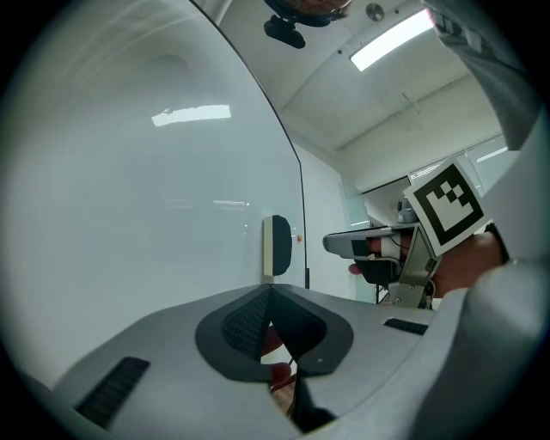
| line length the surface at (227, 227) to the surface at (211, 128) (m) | 0.133 |
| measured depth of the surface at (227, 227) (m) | 0.157 |
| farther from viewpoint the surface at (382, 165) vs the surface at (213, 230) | surface at (382, 165) |
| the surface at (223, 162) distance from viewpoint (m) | 0.160 |
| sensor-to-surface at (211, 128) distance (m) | 0.140 |
